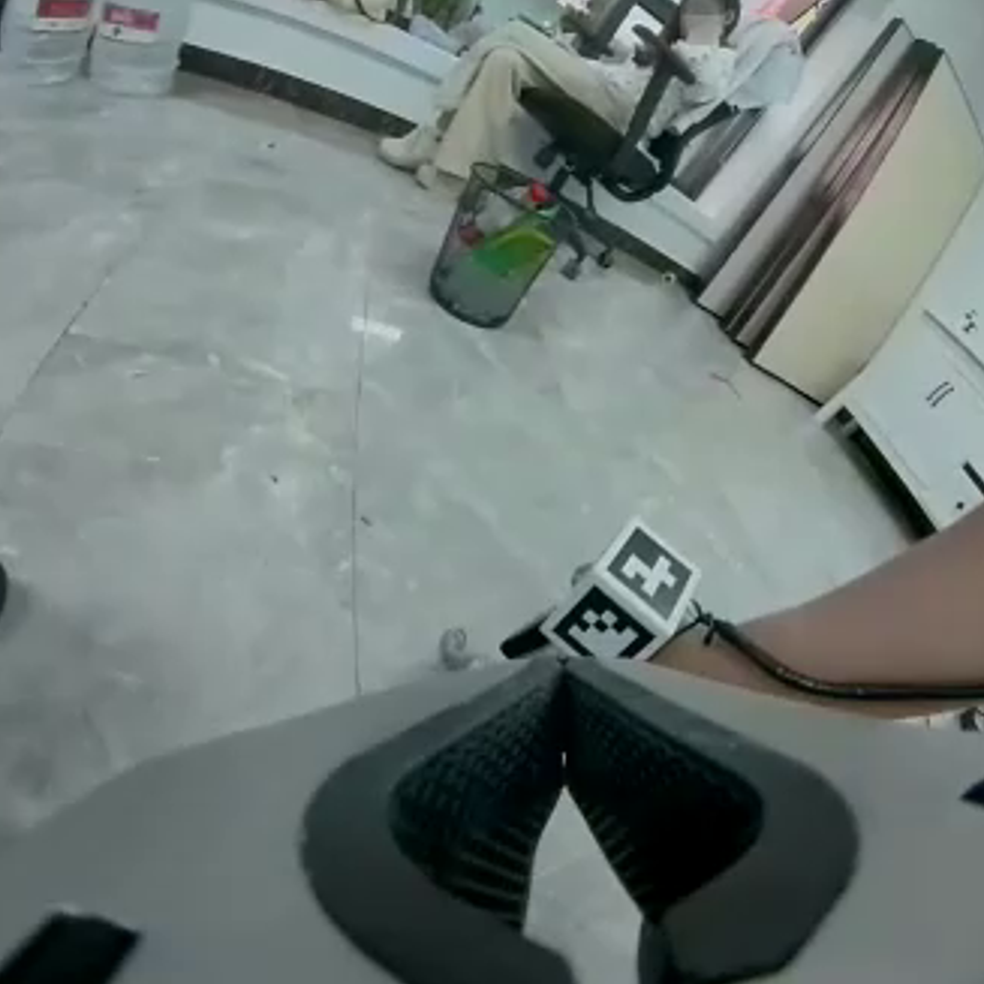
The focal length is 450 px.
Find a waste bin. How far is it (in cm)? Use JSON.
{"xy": [507, 227], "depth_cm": 79.8}
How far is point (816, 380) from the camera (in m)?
2.37
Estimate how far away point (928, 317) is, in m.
1.79
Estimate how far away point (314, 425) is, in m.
0.54
